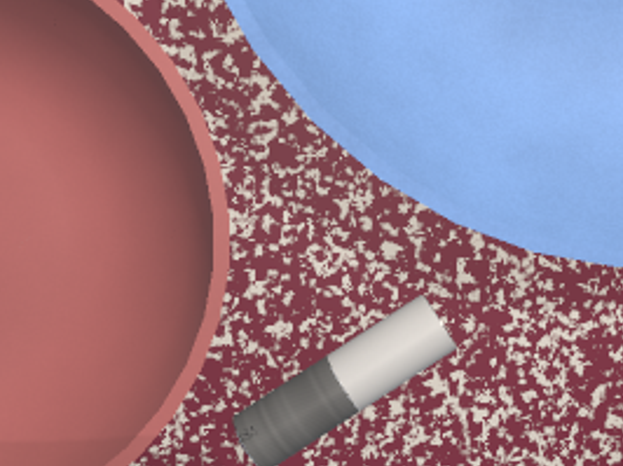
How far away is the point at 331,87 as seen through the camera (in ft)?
0.56

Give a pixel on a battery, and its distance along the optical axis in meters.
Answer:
[343,385], 0.195 meters

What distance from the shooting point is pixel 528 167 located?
0.18 meters

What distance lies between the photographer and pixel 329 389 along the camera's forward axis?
0.641ft

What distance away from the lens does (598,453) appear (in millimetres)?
213
